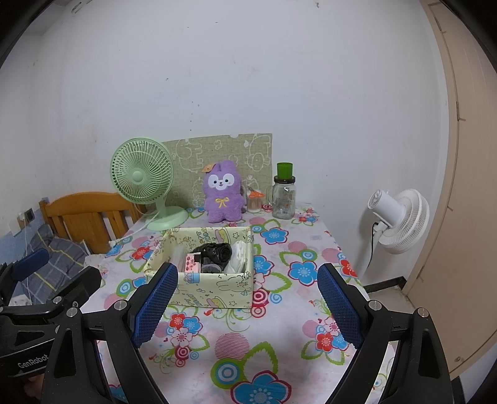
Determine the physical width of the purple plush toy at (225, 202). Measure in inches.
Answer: 4.9 in.
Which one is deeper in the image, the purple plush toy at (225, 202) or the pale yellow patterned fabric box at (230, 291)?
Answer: The purple plush toy.
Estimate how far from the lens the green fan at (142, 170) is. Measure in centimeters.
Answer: 48.4 cm.
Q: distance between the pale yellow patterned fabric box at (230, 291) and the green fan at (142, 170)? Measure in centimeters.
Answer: 41.4 cm.
